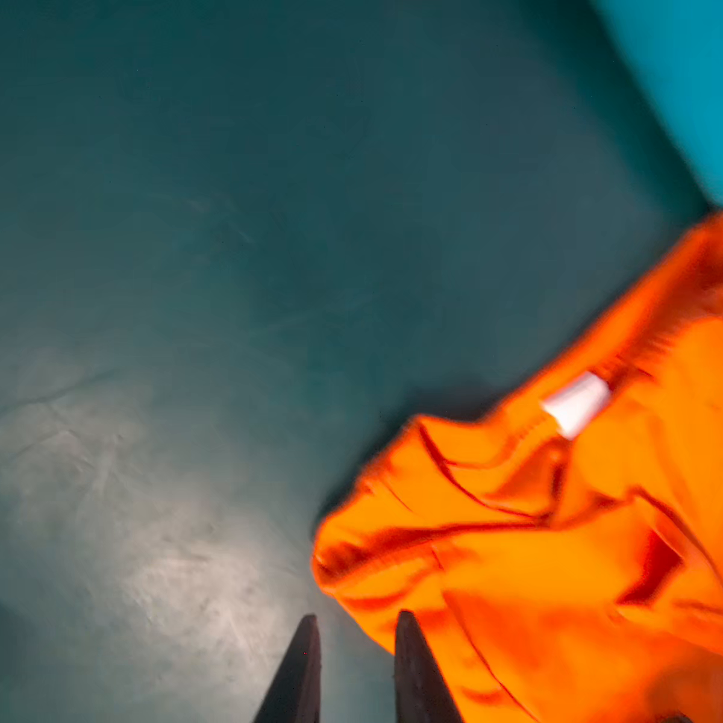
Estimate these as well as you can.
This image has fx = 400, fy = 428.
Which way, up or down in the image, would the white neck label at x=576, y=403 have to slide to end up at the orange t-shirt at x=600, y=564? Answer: down
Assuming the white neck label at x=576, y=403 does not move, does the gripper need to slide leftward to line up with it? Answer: nope
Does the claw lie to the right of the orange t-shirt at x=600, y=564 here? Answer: nope
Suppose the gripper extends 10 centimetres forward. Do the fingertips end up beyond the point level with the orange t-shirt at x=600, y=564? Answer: yep
